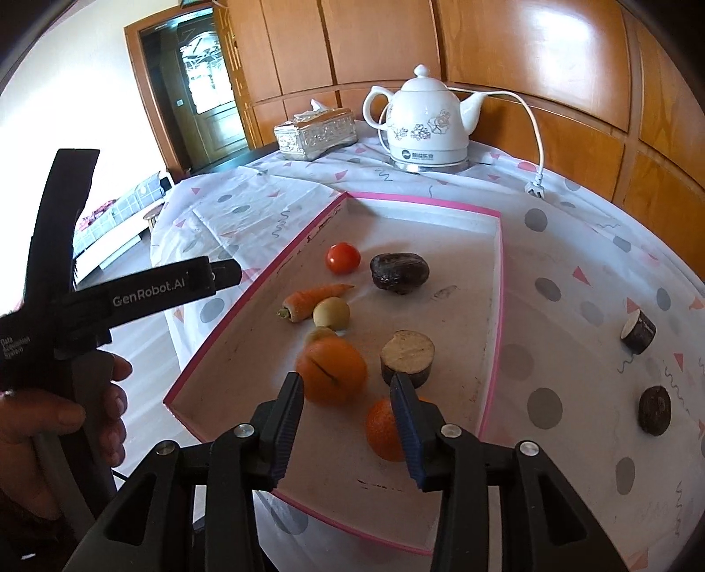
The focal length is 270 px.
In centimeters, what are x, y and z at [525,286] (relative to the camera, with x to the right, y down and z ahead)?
(16.3, -1.8, 20.7)

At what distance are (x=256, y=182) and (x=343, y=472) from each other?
21.22 inches

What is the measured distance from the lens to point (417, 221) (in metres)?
0.29

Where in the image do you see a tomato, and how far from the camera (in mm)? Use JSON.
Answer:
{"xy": [343, 258], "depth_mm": 234}

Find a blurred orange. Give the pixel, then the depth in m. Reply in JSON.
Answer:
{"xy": [332, 371], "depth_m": 0.147}

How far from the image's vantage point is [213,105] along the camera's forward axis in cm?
281.8

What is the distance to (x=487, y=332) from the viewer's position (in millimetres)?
182

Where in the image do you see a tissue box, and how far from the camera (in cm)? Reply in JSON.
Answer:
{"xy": [315, 133], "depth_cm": 51.4}

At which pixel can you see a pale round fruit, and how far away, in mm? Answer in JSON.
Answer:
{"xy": [332, 313], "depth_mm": 191}

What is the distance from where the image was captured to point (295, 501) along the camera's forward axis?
0.10 m

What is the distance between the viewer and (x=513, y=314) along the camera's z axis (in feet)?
0.63

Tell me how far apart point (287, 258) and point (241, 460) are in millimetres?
204

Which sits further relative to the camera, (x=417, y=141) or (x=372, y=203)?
(x=417, y=141)

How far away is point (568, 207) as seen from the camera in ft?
0.96

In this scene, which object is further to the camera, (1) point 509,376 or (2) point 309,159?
(2) point 309,159

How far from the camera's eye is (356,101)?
0.60m

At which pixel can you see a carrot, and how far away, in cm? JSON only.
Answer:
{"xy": [314, 300], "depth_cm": 21.2}

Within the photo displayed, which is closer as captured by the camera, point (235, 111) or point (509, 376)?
point (509, 376)

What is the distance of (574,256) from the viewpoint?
0.23 m

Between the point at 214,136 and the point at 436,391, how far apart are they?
435.9 centimetres

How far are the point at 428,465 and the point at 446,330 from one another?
0.14 meters

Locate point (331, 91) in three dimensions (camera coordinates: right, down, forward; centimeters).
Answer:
(-4.7, -66.2, 64.1)

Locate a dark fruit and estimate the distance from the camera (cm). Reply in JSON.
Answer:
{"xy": [399, 273], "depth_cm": 20.1}
